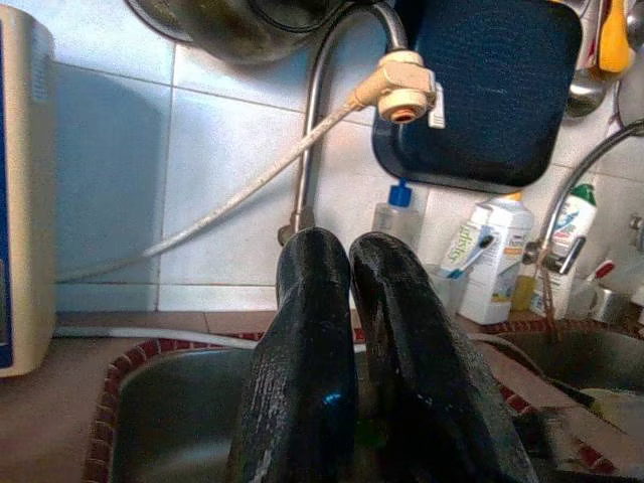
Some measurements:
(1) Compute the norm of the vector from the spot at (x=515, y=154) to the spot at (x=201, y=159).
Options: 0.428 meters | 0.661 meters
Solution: 0.428 meters
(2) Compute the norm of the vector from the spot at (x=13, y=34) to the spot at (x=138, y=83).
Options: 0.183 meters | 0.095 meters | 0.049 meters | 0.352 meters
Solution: 0.183 meters
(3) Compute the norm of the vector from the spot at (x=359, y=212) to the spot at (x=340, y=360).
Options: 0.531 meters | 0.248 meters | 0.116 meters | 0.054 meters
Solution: 0.531 meters
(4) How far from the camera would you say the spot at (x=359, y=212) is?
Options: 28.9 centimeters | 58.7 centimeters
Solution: 58.7 centimeters
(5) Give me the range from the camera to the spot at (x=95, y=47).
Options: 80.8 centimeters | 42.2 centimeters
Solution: 42.2 centimeters
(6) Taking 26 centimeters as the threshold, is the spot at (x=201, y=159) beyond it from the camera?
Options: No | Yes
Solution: Yes
